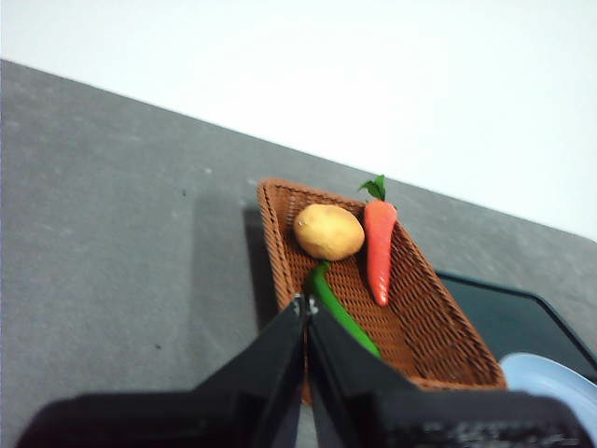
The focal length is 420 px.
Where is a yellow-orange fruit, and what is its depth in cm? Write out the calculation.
Location: (329, 231)
Opposite edges: (294, 232), (364, 232)
Size in pixels = 364 - 294 = 70 px
Physical size ≈ 8.1 cm
Depth = focal length × physical size / size in pixels = 420 × 8.1 / 70 = 48.6 cm
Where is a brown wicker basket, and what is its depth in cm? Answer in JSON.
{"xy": [438, 329], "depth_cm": 40.8}
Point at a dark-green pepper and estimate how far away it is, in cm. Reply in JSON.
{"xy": [340, 309], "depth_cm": 37.9}
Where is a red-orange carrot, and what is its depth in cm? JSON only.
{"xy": [379, 249], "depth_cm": 48.0}
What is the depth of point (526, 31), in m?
0.76
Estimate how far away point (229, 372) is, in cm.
8.5
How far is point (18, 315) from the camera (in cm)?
29.6
